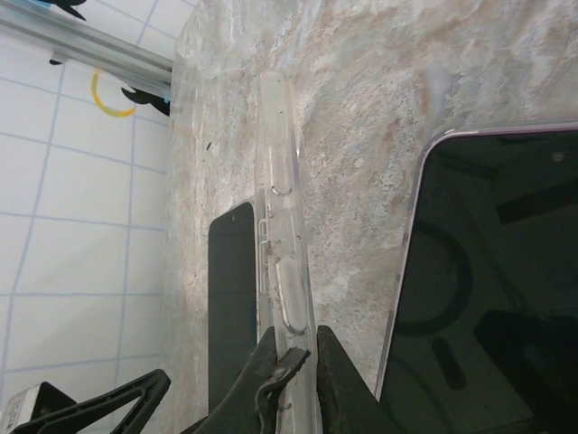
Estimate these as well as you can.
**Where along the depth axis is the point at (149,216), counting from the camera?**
Looks like 18.2 inches.

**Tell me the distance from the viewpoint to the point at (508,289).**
Looks like 4.0 inches.

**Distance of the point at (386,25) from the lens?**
6.8 inches from the camera.

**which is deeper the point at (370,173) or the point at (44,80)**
Looks like the point at (44,80).

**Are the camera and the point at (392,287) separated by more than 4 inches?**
Yes

